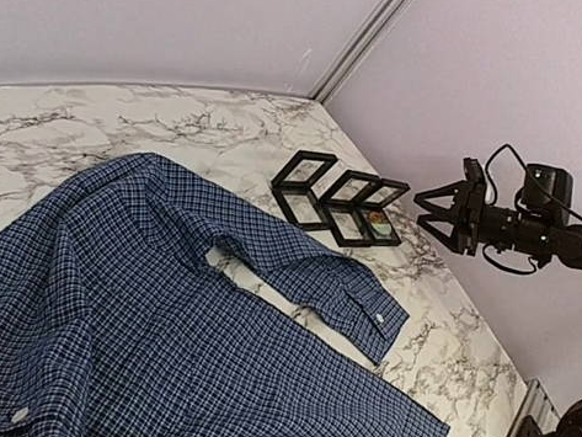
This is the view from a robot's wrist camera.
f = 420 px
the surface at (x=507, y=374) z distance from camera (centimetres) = 60.1
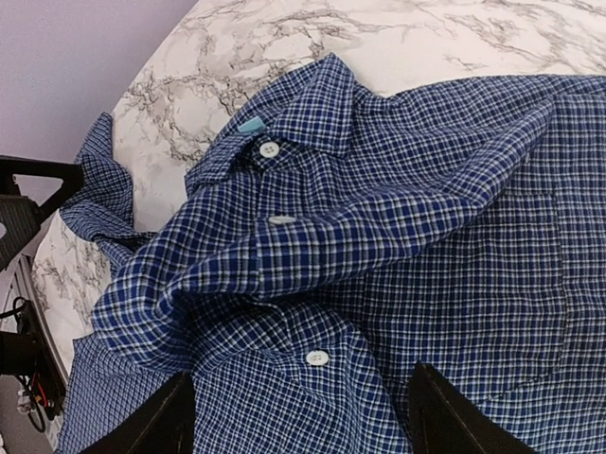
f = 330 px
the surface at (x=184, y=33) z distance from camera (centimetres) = 40.9
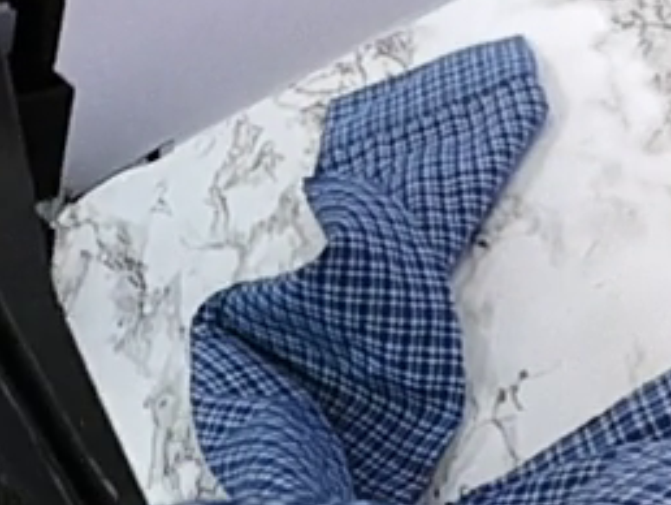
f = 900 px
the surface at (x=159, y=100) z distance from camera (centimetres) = 55.2
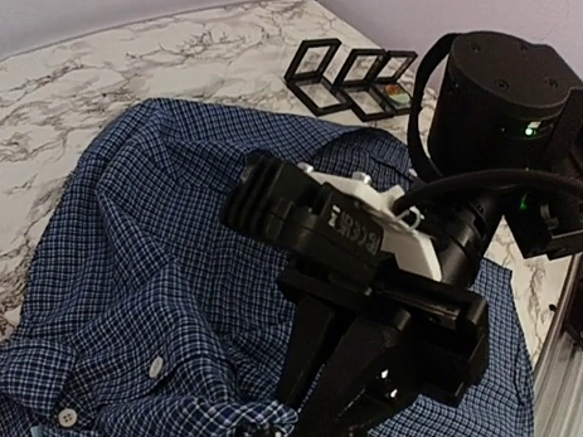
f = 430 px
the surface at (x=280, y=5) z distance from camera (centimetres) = 74.1
